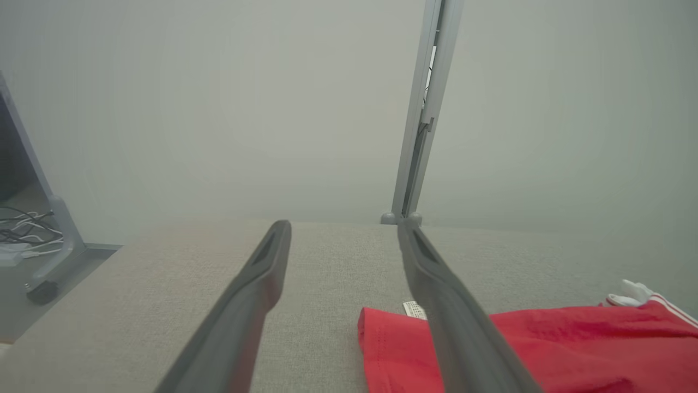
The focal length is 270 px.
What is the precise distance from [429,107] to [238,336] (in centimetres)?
66.6

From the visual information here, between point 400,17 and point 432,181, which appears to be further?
point 432,181

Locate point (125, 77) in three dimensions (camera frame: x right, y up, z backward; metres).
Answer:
(-0.506, 0.298, -0.582)

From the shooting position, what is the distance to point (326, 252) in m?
0.376

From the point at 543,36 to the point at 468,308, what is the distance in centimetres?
73.2

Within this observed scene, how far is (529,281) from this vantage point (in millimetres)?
341

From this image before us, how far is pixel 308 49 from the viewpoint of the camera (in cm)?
56.0

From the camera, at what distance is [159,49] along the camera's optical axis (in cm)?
55.6

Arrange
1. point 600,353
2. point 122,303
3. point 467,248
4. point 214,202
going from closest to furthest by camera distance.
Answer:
point 600,353
point 122,303
point 467,248
point 214,202

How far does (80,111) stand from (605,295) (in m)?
1.075

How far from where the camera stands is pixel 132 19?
52.6 cm

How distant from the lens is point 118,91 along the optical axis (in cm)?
59.6

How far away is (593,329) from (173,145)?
0.831 metres

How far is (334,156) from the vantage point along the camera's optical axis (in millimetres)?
679

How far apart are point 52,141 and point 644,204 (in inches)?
64.78

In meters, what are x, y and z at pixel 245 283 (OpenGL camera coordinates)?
(-0.029, -0.021, -0.074)

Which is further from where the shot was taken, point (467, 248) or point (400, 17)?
point (400, 17)

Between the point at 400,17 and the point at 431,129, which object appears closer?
the point at 400,17

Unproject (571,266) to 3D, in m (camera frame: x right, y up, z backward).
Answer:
(0.325, -0.083, -0.380)

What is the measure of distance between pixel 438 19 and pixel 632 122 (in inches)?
21.99

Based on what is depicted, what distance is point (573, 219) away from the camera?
76.8cm

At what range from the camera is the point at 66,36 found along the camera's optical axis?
0.534 meters

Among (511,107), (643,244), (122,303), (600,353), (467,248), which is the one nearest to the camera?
(600,353)
